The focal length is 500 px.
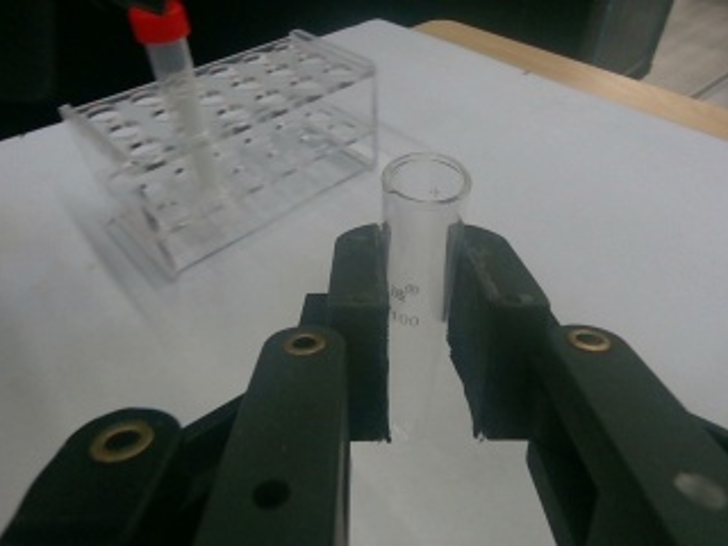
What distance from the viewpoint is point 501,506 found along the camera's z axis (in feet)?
0.593

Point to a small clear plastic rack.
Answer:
[242,146]

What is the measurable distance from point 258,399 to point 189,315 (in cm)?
20.6

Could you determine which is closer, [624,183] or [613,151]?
[624,183]

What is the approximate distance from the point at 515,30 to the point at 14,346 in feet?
4.728

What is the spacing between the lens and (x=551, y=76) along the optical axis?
1.579ft

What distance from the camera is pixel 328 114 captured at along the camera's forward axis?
0.304 meters

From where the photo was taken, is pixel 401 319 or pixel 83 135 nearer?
pixel 401 319

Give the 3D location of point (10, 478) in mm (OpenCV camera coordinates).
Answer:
(-138, 81, 197)

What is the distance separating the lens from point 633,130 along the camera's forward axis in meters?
0.365

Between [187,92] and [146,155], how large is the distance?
0.036 meters

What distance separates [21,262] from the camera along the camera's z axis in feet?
0.938

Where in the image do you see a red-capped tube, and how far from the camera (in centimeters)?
[174, 69], 21.8 centimeters

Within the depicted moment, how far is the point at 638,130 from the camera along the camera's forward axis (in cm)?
36.5

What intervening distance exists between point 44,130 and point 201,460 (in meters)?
0.422

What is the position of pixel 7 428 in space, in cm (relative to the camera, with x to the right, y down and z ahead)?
(-15.0, 6.6, 21.3)

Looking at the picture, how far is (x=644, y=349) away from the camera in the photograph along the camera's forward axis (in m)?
0.226

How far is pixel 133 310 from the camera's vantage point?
0.257 m

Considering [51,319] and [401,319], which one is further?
[51,319]
